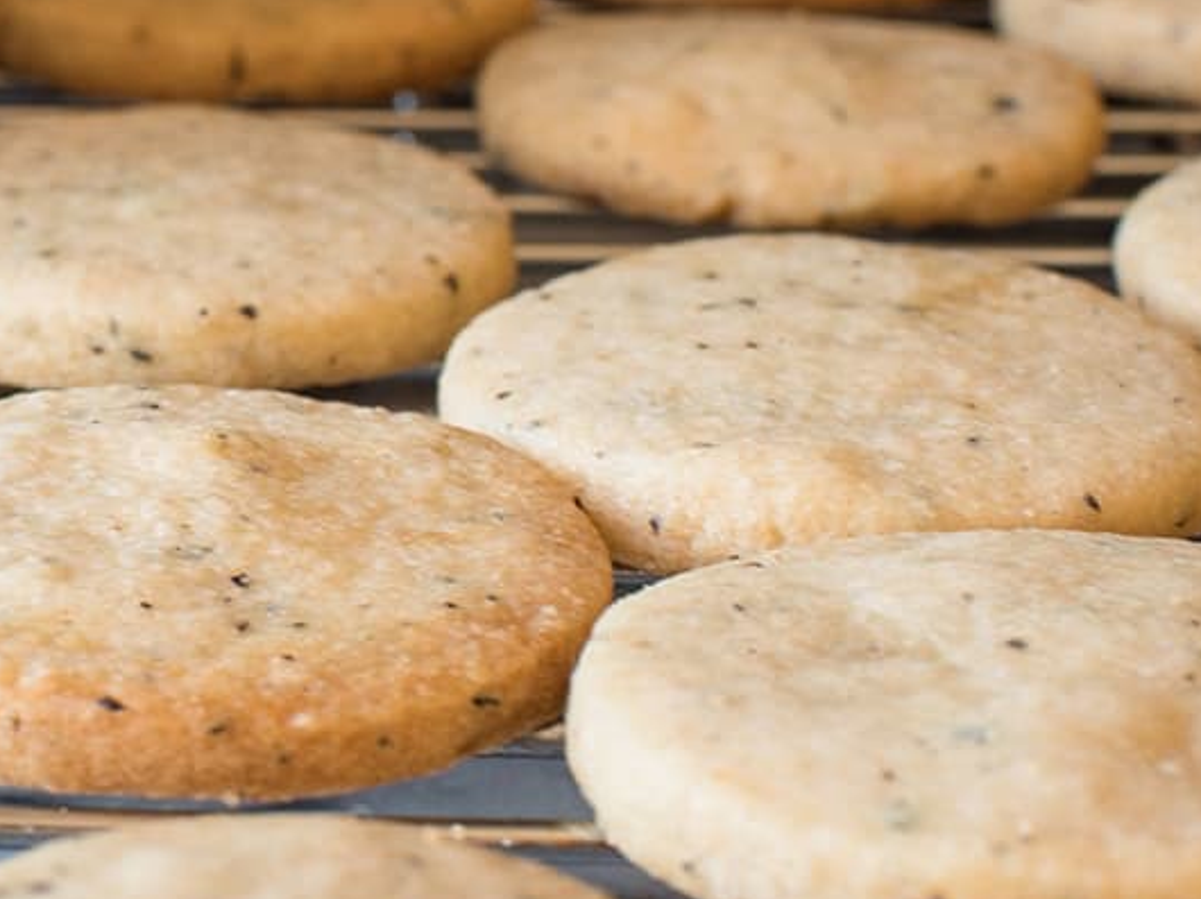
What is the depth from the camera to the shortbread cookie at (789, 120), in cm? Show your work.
Edge pixels: (475, 112), (1106, 128)
True size across the line of sight ≈ 5.7 cm
Size in the image = sqrt((1106 - 475)^2 + (128 - 112)^2) = 631 px
Focal length ≈ 5020 px
Distance = focal length * true size / size in the image = 5020 * 5.7 / 631 = 45.3 cm
